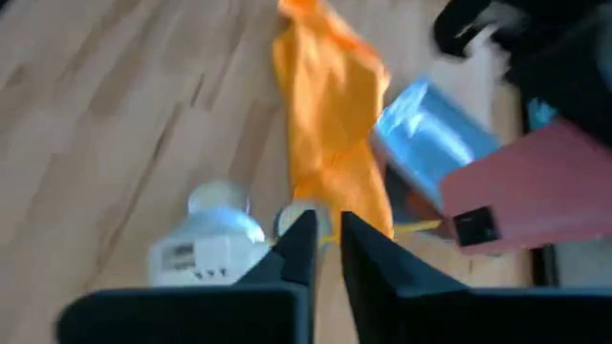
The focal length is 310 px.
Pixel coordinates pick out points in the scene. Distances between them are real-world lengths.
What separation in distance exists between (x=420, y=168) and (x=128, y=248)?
34.7 cm

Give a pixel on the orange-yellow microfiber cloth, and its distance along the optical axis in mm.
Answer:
[330, 106], 404 mm

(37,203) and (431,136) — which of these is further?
(431,136)

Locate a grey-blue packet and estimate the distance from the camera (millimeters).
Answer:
(430, 135), 420 millimeters

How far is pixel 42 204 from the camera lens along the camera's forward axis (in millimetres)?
311

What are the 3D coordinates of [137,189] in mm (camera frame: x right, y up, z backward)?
(-183, -19, -335)

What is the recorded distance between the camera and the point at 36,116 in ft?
1.12

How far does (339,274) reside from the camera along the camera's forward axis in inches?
13.61

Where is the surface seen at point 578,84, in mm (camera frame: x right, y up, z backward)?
(157, 51, -176)

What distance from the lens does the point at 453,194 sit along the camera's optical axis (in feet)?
0.87

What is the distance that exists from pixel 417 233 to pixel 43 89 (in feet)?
1.55

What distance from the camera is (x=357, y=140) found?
379 mm

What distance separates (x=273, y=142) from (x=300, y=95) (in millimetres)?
72

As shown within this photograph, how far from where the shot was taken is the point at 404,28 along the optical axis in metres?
0.51

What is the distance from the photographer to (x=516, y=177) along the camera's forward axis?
8.66 inches

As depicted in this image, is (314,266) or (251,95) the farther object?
(251,95)

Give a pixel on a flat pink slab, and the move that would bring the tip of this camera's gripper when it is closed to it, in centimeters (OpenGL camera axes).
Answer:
[535,186], offset (14.7, 0.9, -10.1)

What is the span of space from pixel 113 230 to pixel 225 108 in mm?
186

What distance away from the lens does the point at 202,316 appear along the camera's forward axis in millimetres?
35

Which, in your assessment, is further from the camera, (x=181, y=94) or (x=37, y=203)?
(x=181, y=94)
